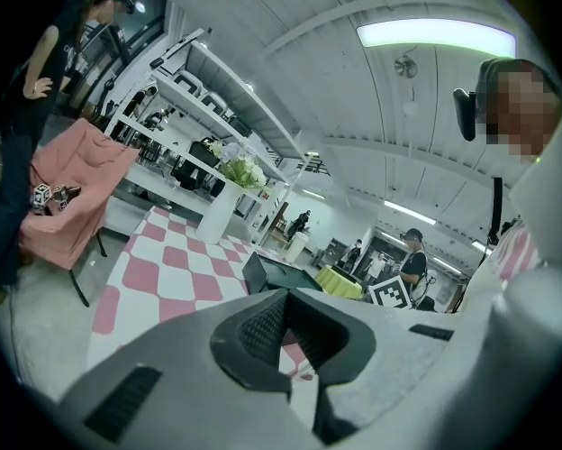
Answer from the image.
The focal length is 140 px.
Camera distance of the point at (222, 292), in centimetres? The camera is separated from the point at (222, 292) by 29.3 cm.
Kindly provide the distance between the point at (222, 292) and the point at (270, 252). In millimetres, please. A string stretched from the point at (222, 292) to the point at (270, 252) would measure 538 mm.
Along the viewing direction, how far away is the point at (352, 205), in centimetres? The point at (352, 205) is at a depth of 447.5 cm.
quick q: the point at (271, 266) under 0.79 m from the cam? Yes
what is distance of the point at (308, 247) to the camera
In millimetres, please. In this image, the depth of the point at (308, 247) is roughly 5152 mm.
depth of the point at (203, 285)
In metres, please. In this image, the depth of the point at (203, 285) is roughly 0.274 m.
